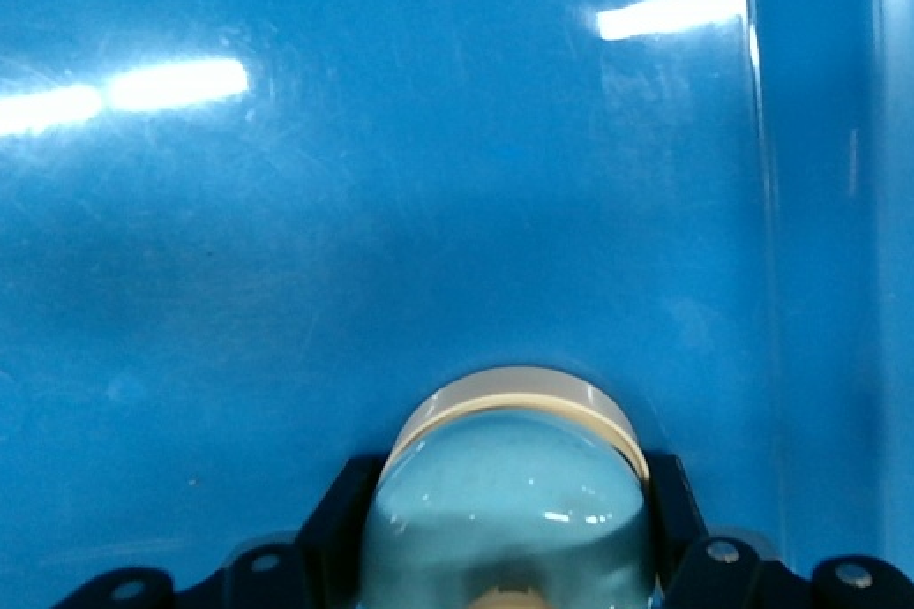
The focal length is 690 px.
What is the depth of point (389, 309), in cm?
14.7
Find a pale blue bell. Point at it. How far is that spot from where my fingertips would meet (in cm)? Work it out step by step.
Where the fingertips would meet: at (511, 484), depth ≈ 16.4 cm
Pale blue bell: at (509, 516), depth ≈ 11.7 cm
Forward = object depth - fingertip depth = 11.7 - 16.4 = -4.7 cm
Right of the fingertips ≈ 0.3 cm
Down from the fingertips ≈ -1.1 cm
Distance = √(forward² + right² + down²) = √((-4.7)² + 0.3² + (-1.1)²) = 4.8 cm
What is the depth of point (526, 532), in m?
0.117
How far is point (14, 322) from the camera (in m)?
0.145
